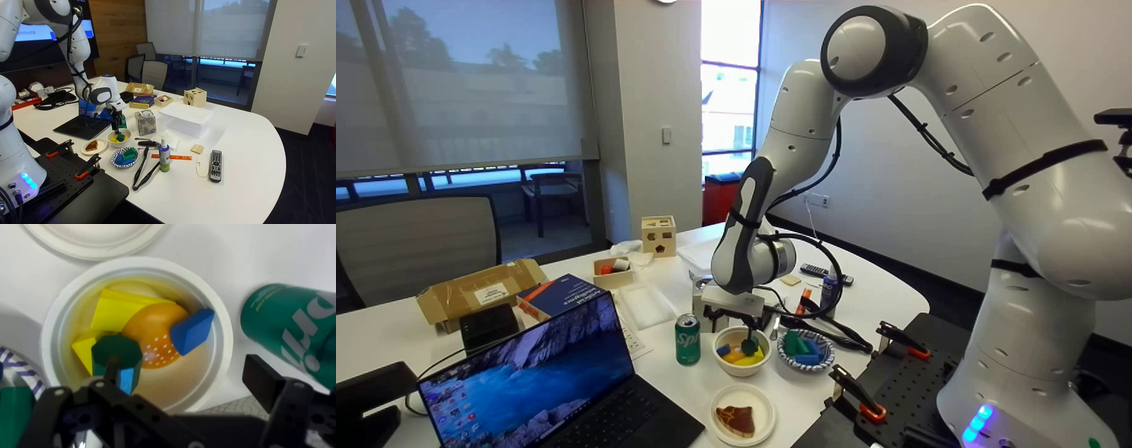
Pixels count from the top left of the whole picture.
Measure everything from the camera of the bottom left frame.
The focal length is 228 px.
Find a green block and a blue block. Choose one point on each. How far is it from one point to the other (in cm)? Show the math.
Green block: at (121, 346), depth ≈ 17.9 cm
Blue block: at (193, 331), depth ≈ 18.0 cm
Gap across the image ≈ 5.8 cm
Depth gap = 18.0 - 17.9 = 0.1 cm
Total distance = √(gap across the image² + depth gap²) = √(5.8² + 0.1²) = 5.8 cm
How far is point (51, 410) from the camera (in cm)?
9.5
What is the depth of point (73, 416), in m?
0.111
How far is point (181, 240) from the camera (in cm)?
21.9
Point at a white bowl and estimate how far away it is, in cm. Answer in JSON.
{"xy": [177, 384], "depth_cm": 21.9}
